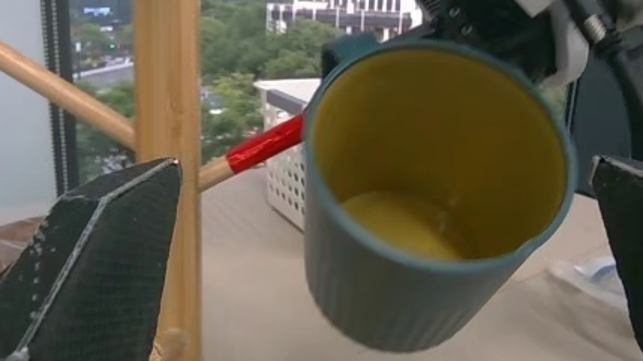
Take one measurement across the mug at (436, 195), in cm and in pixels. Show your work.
True size ≈ 8.2 cm
Endpoints: (305, 197), (572, 193)
Apparent size = √((572 − 305)² + (197 − 193)²) = 267 px
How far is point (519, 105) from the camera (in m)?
0.202
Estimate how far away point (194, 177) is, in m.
0.214
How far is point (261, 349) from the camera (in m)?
0.405
